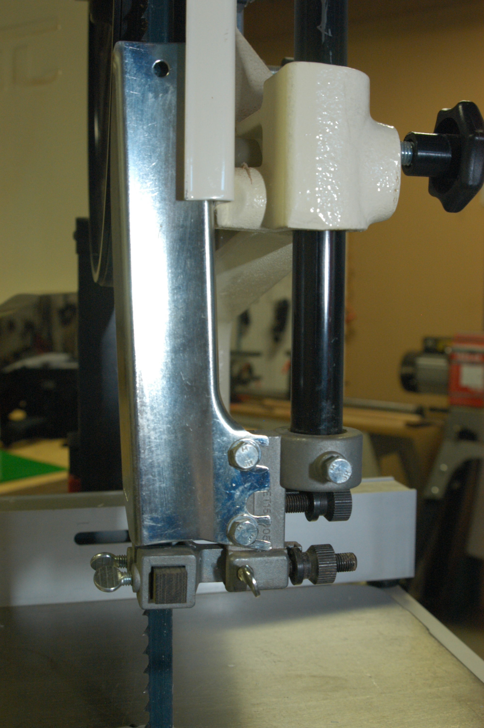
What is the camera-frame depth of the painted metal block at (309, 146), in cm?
36.2
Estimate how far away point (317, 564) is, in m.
0.361
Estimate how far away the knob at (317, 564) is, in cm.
37.0
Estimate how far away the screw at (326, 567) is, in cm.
37.0
